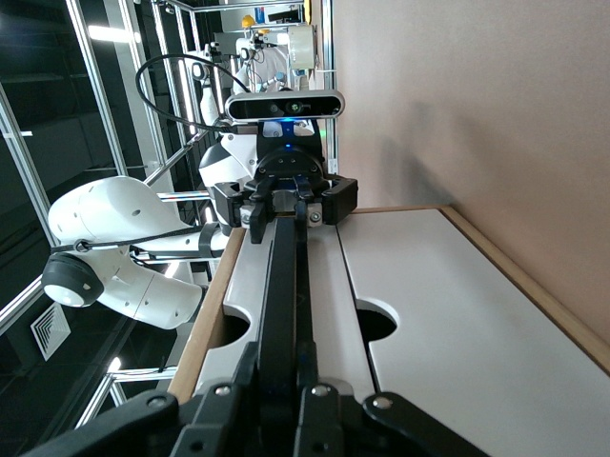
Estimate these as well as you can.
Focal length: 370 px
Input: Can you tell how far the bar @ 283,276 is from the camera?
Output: 0.186 metres.
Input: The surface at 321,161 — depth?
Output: 0.365 metres.
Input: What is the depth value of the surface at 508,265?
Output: 0.242 metres.
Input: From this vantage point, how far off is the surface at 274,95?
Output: 0.335 metres.
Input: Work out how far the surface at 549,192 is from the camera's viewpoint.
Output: 0.209 metres.
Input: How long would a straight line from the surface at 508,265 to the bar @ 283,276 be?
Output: 0.155 metres.
